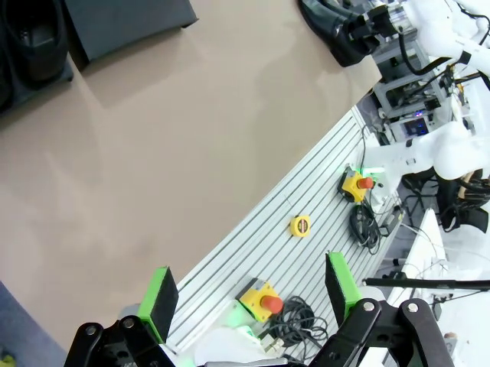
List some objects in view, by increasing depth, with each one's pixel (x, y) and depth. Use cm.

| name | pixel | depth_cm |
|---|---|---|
| black shoe box | [96, 29] | 32.2 |
| black coiled cable | [295, 325] | 69.5 |
| black coiled cable | [363, 225] | 89.5 |

